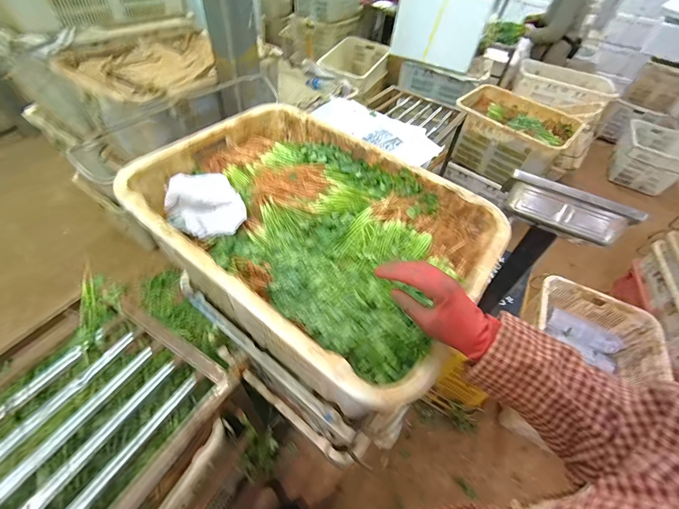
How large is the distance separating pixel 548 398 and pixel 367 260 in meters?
0.317

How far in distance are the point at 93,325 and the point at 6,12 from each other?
119.2cm

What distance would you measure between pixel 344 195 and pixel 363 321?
0.293 meters

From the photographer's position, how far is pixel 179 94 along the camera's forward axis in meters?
0.890

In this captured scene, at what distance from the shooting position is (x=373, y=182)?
70.7 centimetres

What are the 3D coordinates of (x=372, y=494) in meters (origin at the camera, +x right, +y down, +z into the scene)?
(0.131, 0.962, 1.184)

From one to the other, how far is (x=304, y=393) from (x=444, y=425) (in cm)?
98.9

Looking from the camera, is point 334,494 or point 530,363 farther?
point 334,494

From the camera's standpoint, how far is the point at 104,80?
890 mm

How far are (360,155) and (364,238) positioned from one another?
10.43 inches

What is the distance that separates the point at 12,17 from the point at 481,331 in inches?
66.75

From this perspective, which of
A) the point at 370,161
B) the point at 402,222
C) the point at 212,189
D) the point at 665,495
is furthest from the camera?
the point at 370,161

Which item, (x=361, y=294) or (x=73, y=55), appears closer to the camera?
(x=361, y=294)

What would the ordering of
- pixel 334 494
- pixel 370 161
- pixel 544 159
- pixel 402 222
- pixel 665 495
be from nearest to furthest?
pixel 665 495 < pixel 402 222 < pixel 370 161 < pixel 334 494 < pixel 544 159

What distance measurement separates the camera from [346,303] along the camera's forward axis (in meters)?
0.513

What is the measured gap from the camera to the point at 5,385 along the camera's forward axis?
136.4 cm

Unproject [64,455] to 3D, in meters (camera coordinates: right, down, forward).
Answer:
(-0.747, 0.545, 0.802)

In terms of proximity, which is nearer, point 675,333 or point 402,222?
point 402,222

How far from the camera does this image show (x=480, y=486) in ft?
4.119

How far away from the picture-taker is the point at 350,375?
37.6 cm

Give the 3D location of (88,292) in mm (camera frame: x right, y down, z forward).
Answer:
(-577, 88, 680)

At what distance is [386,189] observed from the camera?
68.3 centimetres

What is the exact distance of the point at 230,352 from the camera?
3.563 feet
